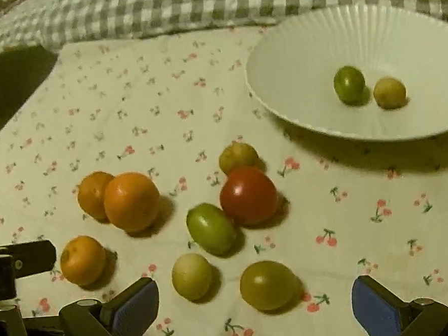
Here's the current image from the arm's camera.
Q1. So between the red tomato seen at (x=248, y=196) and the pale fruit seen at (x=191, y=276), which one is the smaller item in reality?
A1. The pale fruit

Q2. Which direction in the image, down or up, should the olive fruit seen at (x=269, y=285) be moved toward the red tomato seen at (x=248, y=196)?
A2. Up

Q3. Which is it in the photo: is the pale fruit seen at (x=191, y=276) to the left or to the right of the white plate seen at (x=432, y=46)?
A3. Left

